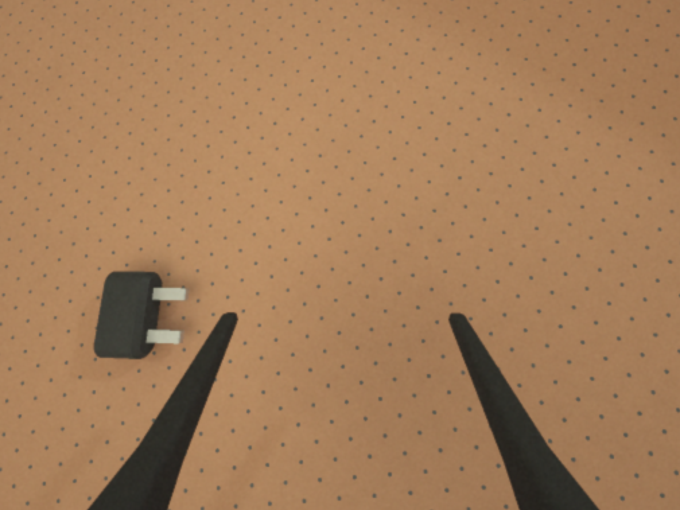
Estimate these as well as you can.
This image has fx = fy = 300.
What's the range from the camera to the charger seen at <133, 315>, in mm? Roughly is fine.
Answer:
152 millimeters.
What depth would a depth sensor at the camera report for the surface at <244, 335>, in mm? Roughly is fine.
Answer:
162 millimeters.
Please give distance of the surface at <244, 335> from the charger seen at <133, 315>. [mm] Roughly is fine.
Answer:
55 millimeters.
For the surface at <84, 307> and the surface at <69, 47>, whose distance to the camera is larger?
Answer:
The surface at <69, 47>.
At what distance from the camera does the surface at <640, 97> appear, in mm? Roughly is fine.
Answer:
168 millimeters.
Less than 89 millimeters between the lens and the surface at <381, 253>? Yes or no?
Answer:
No.
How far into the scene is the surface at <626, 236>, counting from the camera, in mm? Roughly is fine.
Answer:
155 millimeters.
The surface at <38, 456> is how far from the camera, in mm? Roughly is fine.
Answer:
159 millimeters.
